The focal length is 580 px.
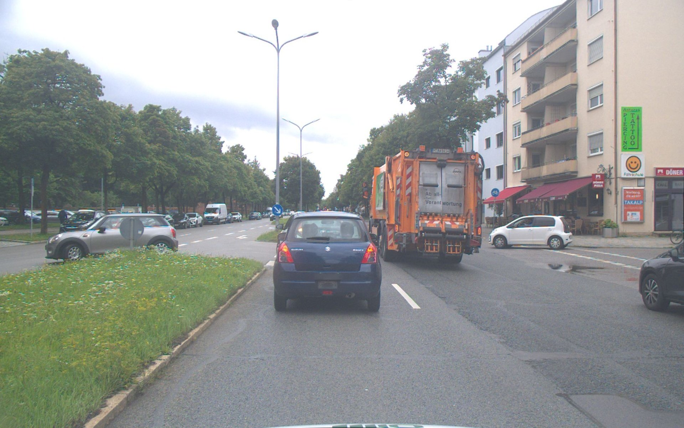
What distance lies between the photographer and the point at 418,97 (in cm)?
3687

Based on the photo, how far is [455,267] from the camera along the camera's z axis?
54.3 ft

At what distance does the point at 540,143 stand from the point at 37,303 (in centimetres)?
4161

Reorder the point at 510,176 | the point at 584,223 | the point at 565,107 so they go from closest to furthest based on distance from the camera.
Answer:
the point at 584,223 < the point at 565,107 < the point at 510,176

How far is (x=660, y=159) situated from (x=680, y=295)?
27035mm

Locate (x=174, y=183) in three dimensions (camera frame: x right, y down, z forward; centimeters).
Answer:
(-1856, -274, 6168)

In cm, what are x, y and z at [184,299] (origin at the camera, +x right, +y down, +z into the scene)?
(-226, 118, 797)

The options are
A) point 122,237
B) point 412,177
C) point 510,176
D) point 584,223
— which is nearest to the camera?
point 412,177

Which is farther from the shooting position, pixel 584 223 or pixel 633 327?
pixel 584 223

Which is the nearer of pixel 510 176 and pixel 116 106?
pixel 116 106

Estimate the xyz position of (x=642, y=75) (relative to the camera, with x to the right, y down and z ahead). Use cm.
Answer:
(1673, -726, 3260)

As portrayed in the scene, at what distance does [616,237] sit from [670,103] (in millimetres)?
8151

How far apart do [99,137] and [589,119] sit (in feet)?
101

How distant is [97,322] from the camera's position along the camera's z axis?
6356 millimetres

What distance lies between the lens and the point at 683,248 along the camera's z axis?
30.3 feet

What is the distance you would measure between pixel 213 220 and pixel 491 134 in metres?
36.5

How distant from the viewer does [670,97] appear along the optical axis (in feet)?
107

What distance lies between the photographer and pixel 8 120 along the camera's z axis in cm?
3521

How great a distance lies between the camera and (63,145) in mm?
33463

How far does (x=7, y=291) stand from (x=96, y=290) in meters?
1.60

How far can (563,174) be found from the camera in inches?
1529

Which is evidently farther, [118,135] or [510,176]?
[510,176]

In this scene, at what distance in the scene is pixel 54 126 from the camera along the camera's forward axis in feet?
109
